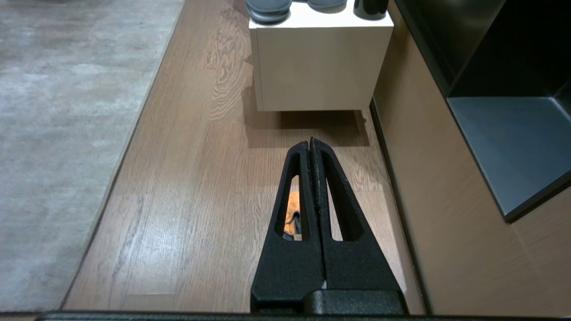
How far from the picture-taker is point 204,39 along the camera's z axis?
1422mm

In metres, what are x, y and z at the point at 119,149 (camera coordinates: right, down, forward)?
(-0.577, -0.037, 0.997)

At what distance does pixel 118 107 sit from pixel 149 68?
26.0cm

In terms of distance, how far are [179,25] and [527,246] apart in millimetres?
1648

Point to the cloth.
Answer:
(291,214)

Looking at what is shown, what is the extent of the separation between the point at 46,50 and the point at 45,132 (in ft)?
1.915

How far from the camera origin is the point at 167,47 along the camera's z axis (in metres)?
1.371

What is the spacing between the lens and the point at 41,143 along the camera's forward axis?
1012mm

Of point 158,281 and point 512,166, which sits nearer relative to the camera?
point 512,166

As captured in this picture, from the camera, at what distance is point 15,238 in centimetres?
80.5

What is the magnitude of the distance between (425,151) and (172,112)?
0.910 meters

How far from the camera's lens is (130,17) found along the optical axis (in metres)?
1.533

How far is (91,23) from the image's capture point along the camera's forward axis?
58.75 inches

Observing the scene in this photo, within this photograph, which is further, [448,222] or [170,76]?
[170,76]

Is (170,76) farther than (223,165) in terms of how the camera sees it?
Yes

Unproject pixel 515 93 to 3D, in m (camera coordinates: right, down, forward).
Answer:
(0.500, -0.142, 0.591)

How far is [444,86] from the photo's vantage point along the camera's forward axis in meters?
0.612

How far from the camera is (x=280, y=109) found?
95.7 cm
